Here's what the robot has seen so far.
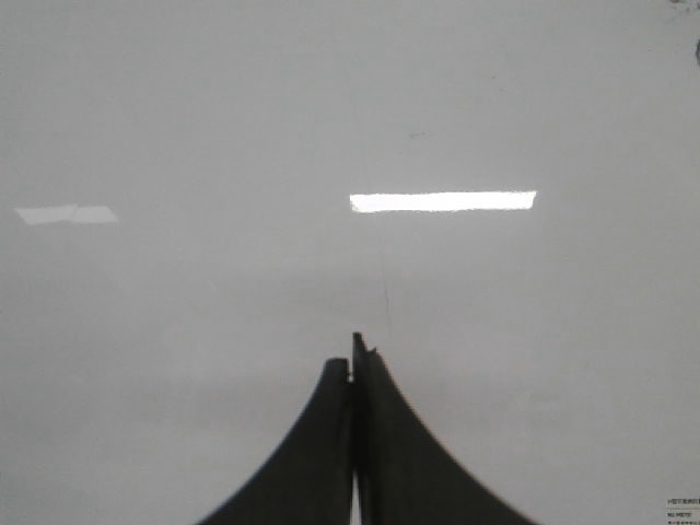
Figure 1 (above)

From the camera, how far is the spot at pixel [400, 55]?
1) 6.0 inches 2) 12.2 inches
2)
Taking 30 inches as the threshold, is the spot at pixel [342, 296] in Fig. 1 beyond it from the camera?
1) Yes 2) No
2)
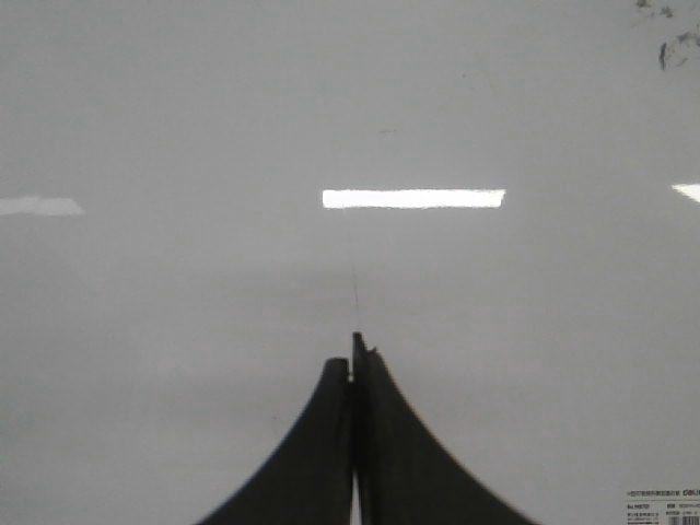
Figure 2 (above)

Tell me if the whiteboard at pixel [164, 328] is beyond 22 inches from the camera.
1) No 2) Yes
1)
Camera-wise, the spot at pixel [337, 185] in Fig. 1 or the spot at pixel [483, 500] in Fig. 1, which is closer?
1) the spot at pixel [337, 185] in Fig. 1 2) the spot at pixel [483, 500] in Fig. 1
2)
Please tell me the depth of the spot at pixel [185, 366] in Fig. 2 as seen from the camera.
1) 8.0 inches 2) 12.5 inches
2)
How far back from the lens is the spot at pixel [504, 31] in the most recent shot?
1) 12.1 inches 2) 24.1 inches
1)
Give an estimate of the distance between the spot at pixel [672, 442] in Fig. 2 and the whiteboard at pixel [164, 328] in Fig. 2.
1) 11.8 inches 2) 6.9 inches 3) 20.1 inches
1)
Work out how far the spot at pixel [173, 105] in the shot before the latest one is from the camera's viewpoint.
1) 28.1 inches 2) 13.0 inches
2)
